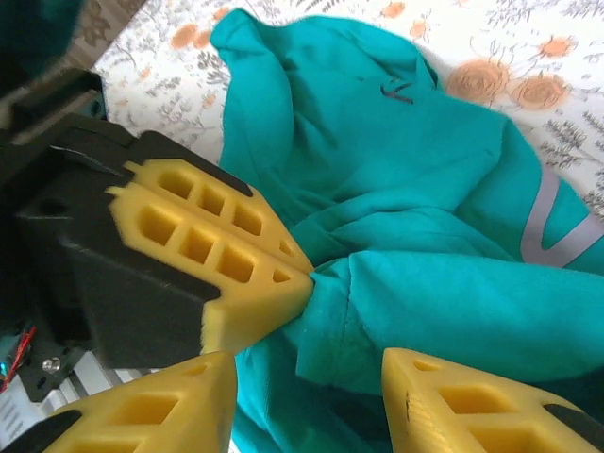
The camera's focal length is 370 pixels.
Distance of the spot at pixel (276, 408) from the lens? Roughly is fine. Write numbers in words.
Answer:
Eleven centimetres
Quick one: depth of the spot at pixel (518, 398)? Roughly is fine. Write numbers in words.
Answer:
Seven centimetres
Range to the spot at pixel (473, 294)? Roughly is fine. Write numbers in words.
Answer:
Eleven centimetres
